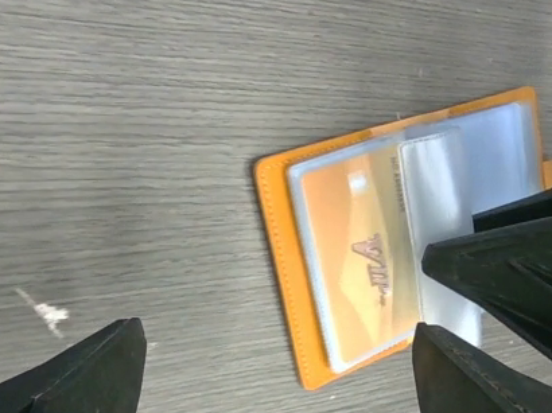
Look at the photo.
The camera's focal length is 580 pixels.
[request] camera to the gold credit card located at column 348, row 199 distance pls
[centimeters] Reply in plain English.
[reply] Looking through the camera, the gold credit card located at column 348, row 199 is about 24.8 centimeters away.
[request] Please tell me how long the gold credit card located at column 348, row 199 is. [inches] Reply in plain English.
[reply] The longest measurement of the gold credit card located at column 348, row 199 is around 3.7 inches.
